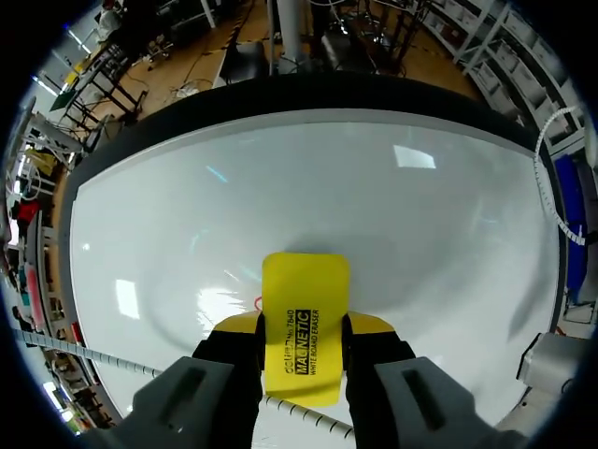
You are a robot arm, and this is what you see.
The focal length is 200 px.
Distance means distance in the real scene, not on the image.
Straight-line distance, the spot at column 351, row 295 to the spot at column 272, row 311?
58 mm.
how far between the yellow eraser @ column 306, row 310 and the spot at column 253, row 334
32 mm.
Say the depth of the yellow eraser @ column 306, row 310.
98 mm.
